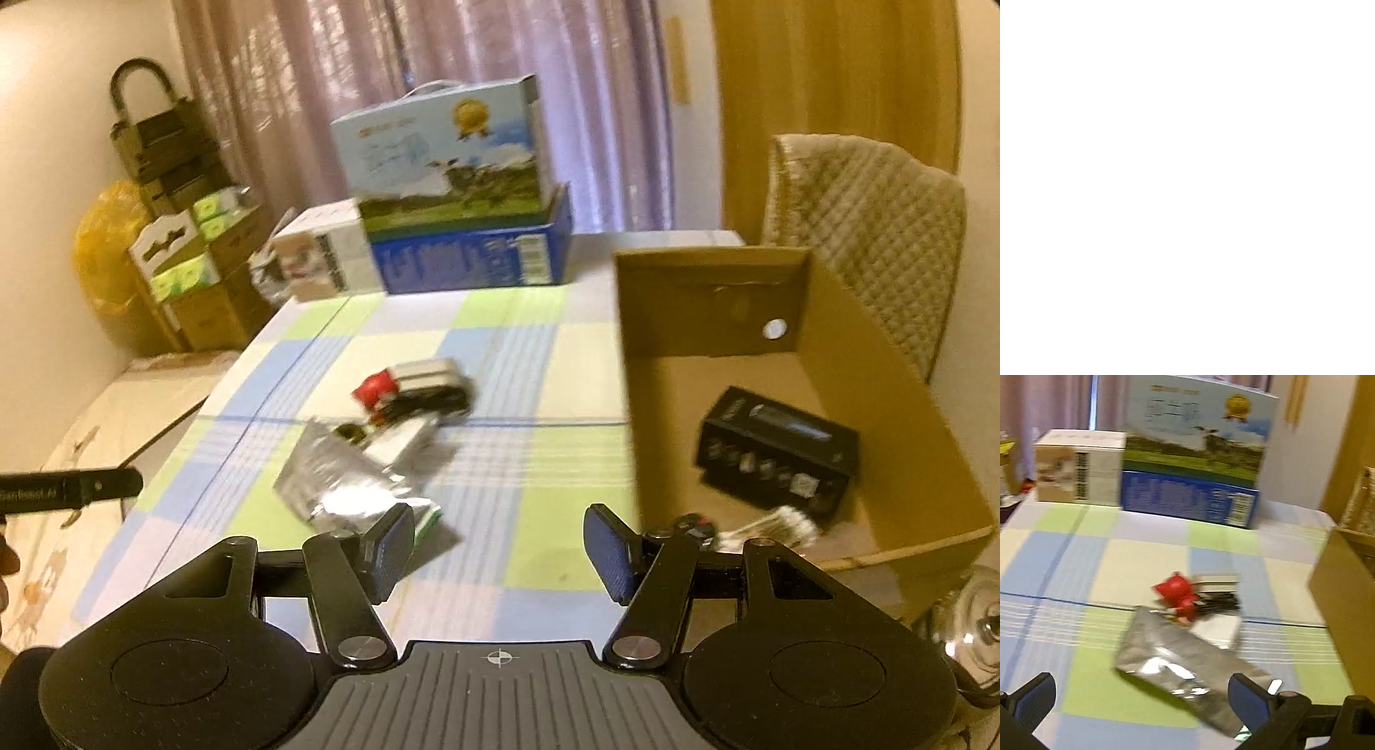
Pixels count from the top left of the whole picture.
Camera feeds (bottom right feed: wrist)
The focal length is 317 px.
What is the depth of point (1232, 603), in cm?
43.6
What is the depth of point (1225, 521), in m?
0.620
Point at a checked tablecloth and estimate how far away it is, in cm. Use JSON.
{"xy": [1067, 595], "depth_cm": 43.8}
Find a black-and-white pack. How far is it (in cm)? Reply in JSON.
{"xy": [1222, 597], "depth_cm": 42.2}
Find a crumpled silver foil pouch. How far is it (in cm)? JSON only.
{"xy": [1177, 667], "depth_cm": 31.6}
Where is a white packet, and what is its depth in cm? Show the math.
Location: (1217, 629)
Edge pixels: (1192, 624), (1238, 632)
Size in pixels = sqrt((1238 - 1192)^2 + (632 - 624)^2) = 47 px
Real size ≈ 5.9 cm
Depth = focal length * real size / size in pixels = 317 * 5.9 / 47 = 39.8 cm
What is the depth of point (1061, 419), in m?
1.373
